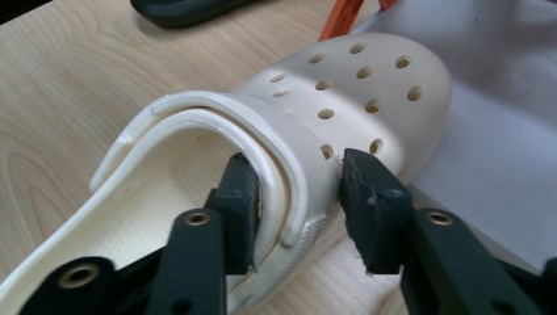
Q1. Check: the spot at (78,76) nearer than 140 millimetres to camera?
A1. No

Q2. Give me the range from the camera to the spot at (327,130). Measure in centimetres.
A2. 11.4 centimetres

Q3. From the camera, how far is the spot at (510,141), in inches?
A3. 7.6 inches

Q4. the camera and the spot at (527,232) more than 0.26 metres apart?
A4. No

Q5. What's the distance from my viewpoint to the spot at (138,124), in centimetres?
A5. 9.9 centimetres

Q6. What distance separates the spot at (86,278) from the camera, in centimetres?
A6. 5.6 centimetres

